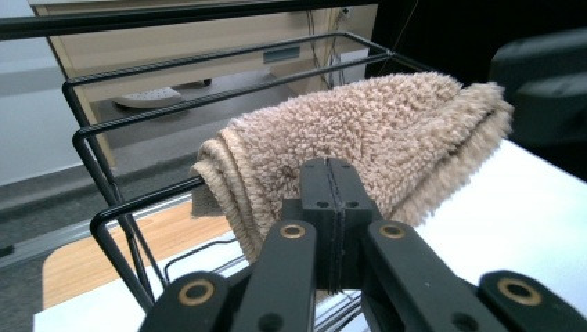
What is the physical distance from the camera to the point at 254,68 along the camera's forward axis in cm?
149.3

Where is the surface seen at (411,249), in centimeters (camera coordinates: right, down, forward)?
(2.5, 1.8, 6.5)

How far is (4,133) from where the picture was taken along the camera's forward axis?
41.15 inches

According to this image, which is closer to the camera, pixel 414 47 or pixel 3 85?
pixel 3 85

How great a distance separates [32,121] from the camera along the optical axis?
3.505ft

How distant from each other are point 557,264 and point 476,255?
106 millimetres

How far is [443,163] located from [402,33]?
4.725 ft

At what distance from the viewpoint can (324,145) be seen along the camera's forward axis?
137 millimetres

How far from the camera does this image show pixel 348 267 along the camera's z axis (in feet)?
0.27

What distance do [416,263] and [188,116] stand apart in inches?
70.54

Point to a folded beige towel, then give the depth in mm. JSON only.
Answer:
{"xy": [360, 132], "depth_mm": 138}

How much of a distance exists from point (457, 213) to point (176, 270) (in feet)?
1.33

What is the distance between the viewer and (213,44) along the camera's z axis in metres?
1.32

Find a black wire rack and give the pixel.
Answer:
[104,125]

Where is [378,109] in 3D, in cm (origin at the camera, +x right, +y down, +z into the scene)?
(3.9, -2.6, 14.0)

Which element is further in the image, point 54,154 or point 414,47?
point 414,47

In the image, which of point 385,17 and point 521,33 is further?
point 385,17

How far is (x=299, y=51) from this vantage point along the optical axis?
5.214ft

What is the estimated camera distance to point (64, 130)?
1142mm
